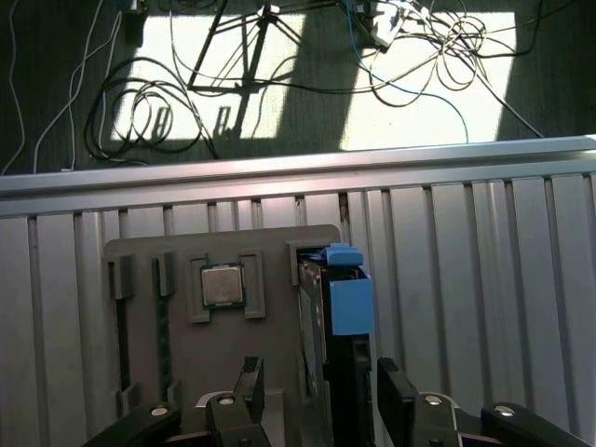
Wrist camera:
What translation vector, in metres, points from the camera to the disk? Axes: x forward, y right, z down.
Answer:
(0.177, 0.025, 0.035)
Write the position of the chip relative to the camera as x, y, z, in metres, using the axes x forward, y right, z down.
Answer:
(0.312, -0.064, 0.047)
